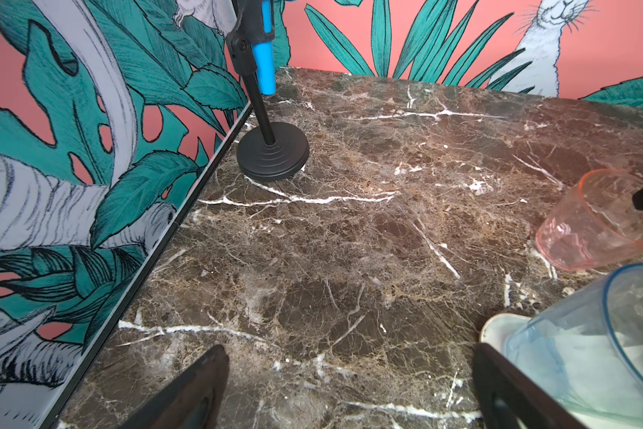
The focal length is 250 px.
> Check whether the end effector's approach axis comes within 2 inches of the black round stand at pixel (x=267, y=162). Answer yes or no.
No.
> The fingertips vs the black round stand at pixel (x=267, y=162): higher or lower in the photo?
Lower.
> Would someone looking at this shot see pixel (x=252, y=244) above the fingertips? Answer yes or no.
Yes.
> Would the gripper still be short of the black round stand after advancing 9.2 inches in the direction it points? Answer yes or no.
Yes.
